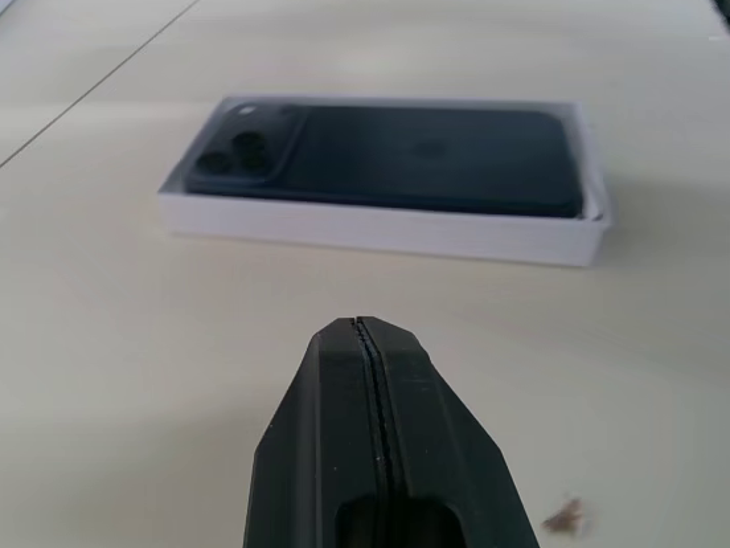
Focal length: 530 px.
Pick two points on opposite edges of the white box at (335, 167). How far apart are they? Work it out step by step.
Actual size ≈ 17.7 cm
Edge pixels: (183, 156), (605, 187)
Size in pixels = √((605 - 183)² + (187 - 156)²) = 423 px
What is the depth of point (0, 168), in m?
0.29
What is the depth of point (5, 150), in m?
0.30
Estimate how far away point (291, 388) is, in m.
0.08
